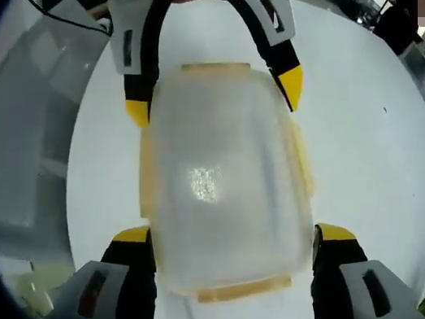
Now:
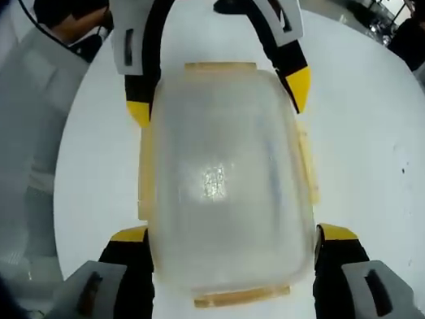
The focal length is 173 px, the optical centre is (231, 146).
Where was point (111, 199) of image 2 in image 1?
hidden
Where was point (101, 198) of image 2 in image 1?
[128, 117]
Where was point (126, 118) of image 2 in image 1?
hidden
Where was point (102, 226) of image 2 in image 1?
[127, 140]
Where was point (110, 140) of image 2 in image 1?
hidden
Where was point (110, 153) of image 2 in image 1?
hidden
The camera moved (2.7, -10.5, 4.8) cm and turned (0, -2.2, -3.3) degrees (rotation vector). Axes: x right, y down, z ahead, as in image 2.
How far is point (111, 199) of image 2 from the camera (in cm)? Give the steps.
Match in image 1: hidden, so can't triangulate
Estimated depth ≈ 15.1 cm
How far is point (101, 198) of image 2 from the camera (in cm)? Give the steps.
Match in image 1: (128, 117)
Lens distortion: too large to triangulate
Estimated depth ≈ 14.9 cm
